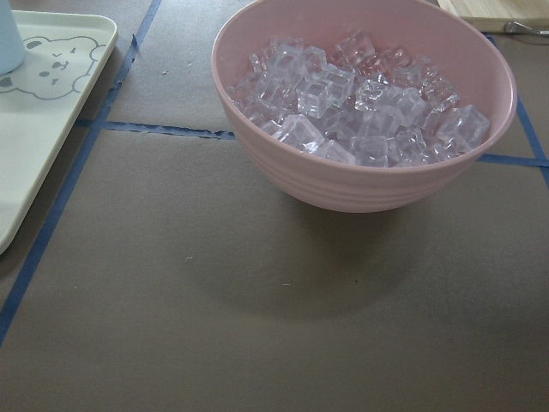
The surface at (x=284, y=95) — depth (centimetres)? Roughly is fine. roughly 29 centimetres
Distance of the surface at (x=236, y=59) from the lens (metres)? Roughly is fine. roughly 0.29 metres
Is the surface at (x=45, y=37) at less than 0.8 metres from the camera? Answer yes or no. yes
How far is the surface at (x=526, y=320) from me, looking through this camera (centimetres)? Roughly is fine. roughly 27 centimetres
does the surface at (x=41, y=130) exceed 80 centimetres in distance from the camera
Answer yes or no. no
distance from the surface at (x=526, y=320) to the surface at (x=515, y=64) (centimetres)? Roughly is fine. roughly 30 centimetres
